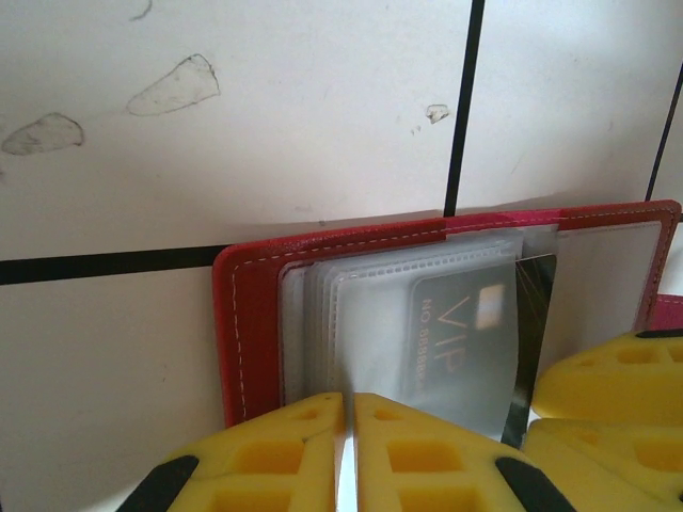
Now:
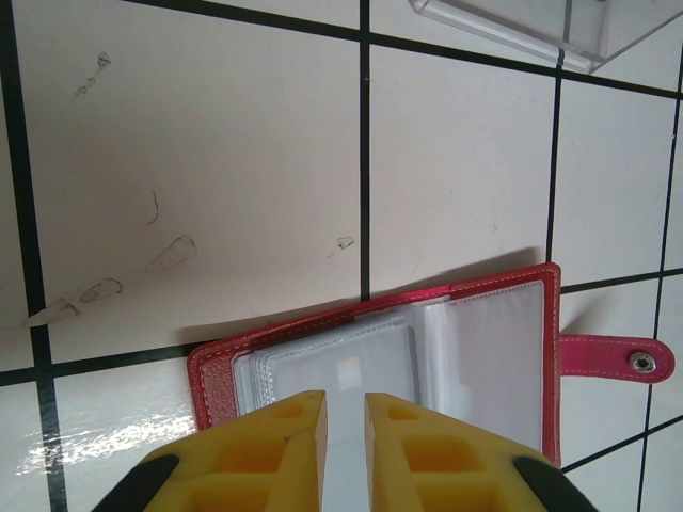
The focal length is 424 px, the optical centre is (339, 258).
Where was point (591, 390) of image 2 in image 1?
hidden
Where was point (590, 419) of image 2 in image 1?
hidden
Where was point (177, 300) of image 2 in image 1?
[183, 171]
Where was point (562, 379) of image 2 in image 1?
hidden
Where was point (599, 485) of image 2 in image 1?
hidden
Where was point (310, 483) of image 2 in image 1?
on the gripper
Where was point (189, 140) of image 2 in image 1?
out of view
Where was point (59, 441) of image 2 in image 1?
out of view
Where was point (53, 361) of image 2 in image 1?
out of view
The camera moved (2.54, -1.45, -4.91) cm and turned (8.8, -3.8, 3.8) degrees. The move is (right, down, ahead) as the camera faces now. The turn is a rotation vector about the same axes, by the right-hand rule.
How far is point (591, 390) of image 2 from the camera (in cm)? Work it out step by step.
Match in image 1: hidden, so can't triangulate
Estimated depth ≈ 22.7 cm
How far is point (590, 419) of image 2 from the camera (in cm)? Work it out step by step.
Match in image 1: hidden, so can't triangulate
Estimated depth ≈ 23.0 cm
